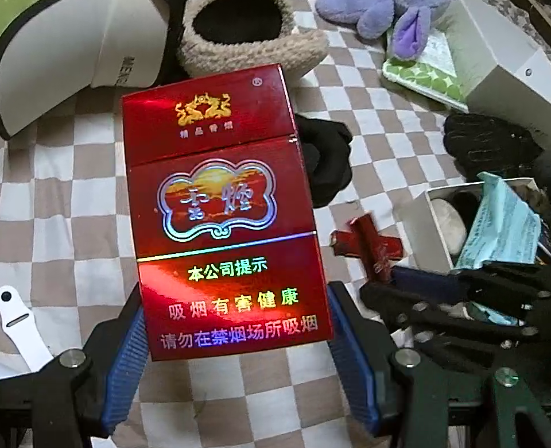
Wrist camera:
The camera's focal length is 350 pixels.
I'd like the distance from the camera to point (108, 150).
About 29.1 cm
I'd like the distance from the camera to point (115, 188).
About 27.9 cm
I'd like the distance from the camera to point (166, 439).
About 21.5 cm
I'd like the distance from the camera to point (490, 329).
About 13.9 cm
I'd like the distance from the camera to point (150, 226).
About 10.1 cm
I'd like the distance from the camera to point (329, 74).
About 42.2 cm
